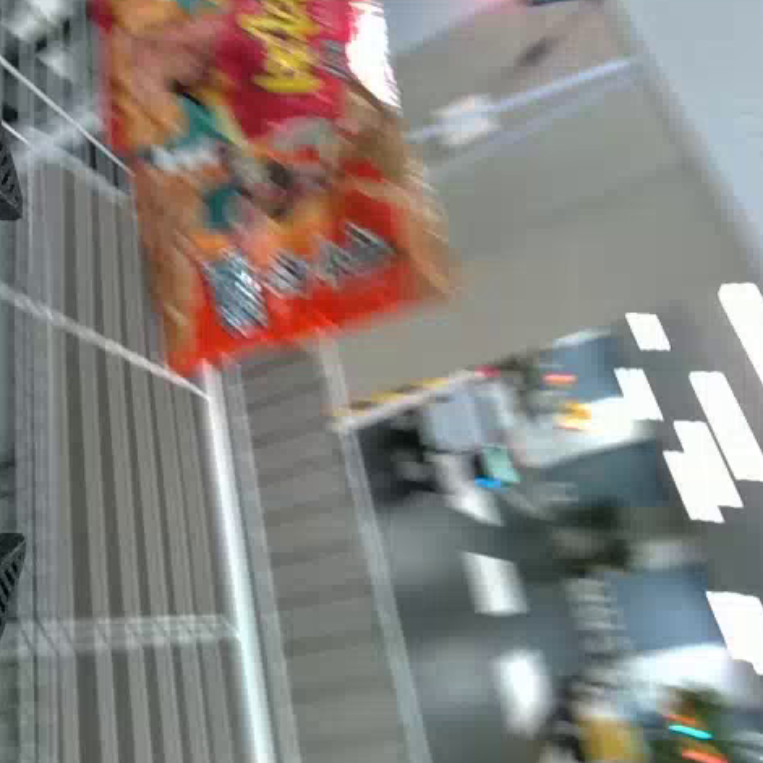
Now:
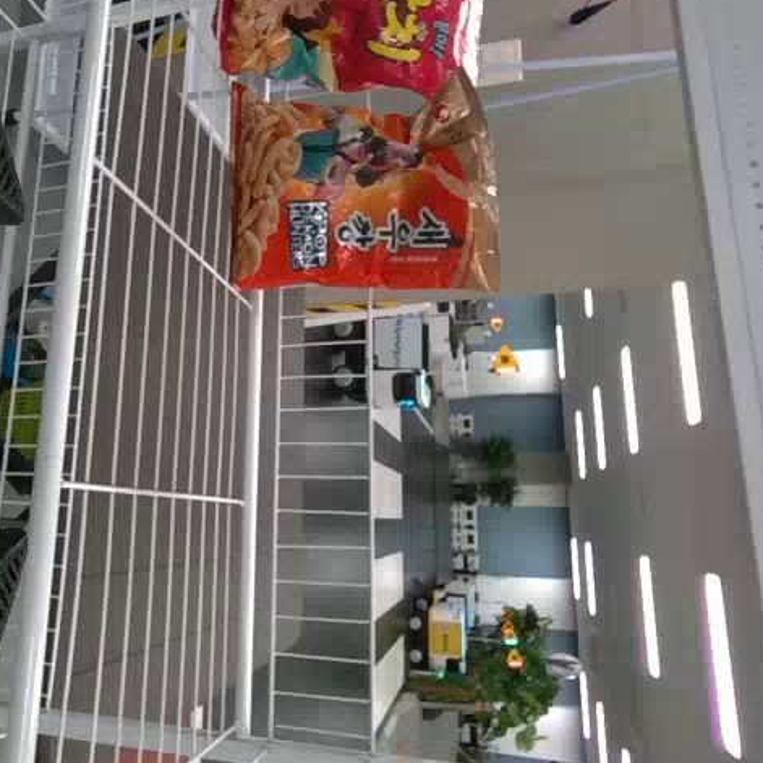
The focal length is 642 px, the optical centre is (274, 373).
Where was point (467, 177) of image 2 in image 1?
[386, 178]
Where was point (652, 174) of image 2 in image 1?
[654, 179]
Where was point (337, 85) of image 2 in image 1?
[242, 136]
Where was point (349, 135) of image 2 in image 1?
[256, 176]
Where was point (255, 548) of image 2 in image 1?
[258, 680]
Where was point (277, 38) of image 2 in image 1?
[169, 109]
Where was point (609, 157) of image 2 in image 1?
[604, 175]
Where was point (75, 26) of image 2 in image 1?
hidden
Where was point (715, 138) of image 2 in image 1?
[669, 64]
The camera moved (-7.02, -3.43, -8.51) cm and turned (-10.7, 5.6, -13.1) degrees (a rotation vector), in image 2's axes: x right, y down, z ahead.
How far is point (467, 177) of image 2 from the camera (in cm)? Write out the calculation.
Same point in image 1: (386, 178)
Lens distortion: small
With the camera's turn undone = (386, 178) rotated by (10.7, -5.6, 13.1) degrees = (386, 69)
Parallax in y = 69 - 177 = -108 px
Pixels from centre = 69 - 373 = -304 px
Depth = (focal length * move down - pixels from centre * move ahead) / parallax = (642 * (-3.43) - (-304) * (-8.51)) / (-108) = (-2202.06 - 2587.04) / (-108) = -4789.1 / (-108) = 44.3 cm
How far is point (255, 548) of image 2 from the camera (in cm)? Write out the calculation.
Same point in image 1: (258, 680)
Lens distortion: small
With the camera's turn undone = (258, 680) rotated by (10.7, -5.6, 13.1) degrees = (146, 529)
Parallax in x = 146 - 255 = -109 px
Pixels from centre = 146 - 274 = -128 px
Depth = (focal length * move right - pixels from centre * move ahead) / parallax = (642 * (-7.02) - (-128) * (-8.51)) / (-109) = (-4506.84 - 1089.28) / (-109) = -5596.12 / (-109) = 51.3 cm
